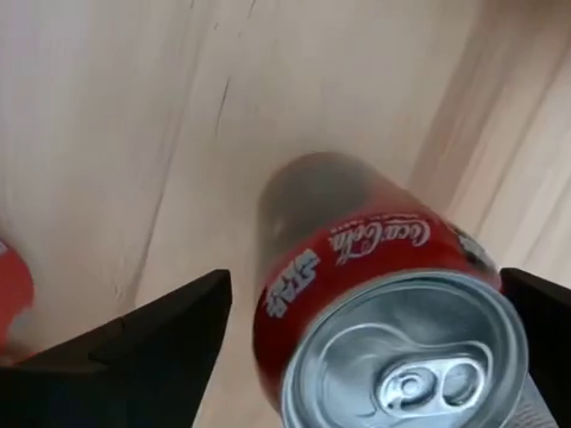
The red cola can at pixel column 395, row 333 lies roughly 2.6 cm from the fingertips.
